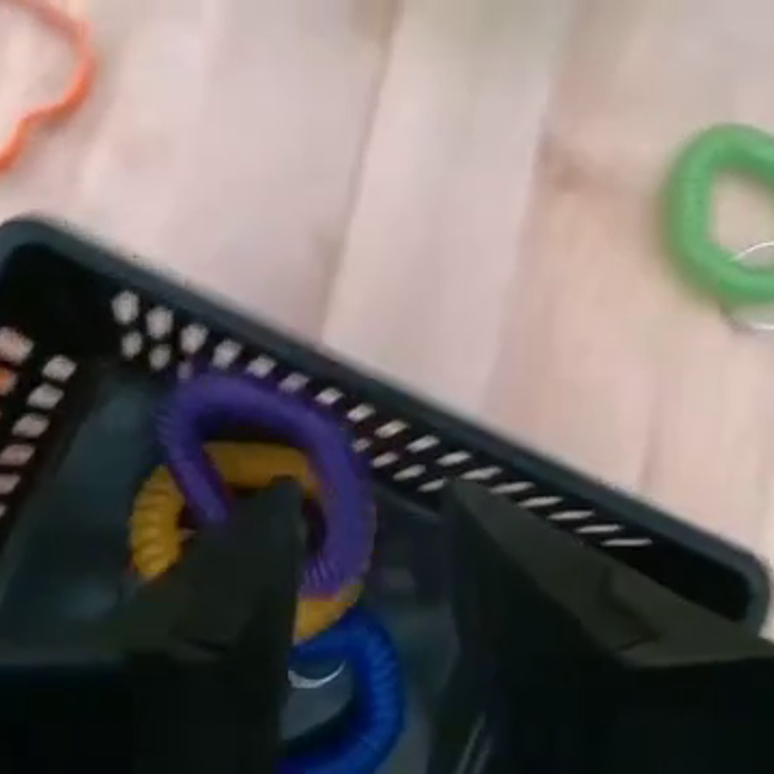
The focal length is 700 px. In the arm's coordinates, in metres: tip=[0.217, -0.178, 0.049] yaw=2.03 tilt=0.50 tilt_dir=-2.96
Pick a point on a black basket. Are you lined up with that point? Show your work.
Black basket: at (368, 409)
Going straight down, the gripper lands at: (341, 508)
Offset right in the picture ≈ 0.004 m
Offset up in the picture ≈ 0.019 m
Picture right, in the arm's axes = (cos(yaw), sin(yaw)) = (cos(2.03), sin(2.03)) = (-0.443, 0.896)
Picture up, in the arm's axes = (-sin(yaw), cos(yaw)) = (-0.896, -0.443)
Move = offset right × picture right + offset up × picture up = 0.004 × (-0.443, 0.896) + 0.019 × (-0.896, -0.443) = (-0.019, -0.005) m
Target = tip + move = (0.217, -0.178) + (-0.019, -0.005) = (0.198, -0.183) m
Distance to move = √((-0.019)² + (-0.005)²) = 0.01965 m
Lined up (within 0.02 m)? 0.01965 < 0.02, so yes
